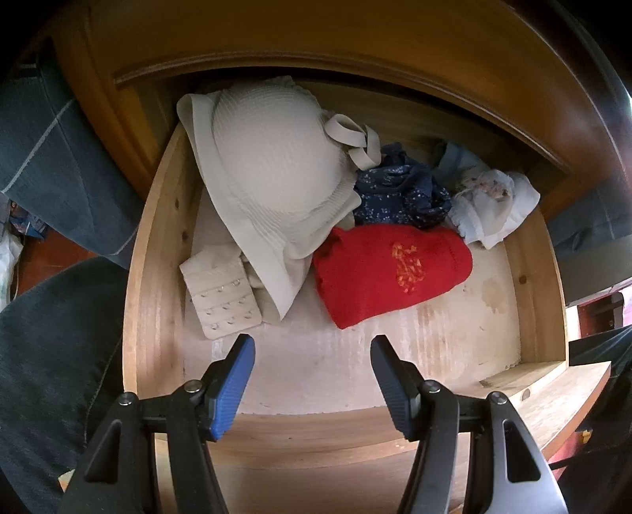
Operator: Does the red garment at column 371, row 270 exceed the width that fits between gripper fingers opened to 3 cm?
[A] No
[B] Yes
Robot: [B] Yes
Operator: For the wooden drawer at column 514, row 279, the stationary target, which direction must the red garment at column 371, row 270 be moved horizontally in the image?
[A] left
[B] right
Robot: [B] right
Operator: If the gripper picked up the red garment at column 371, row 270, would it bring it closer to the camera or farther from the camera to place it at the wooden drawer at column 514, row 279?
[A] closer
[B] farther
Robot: [B] farther
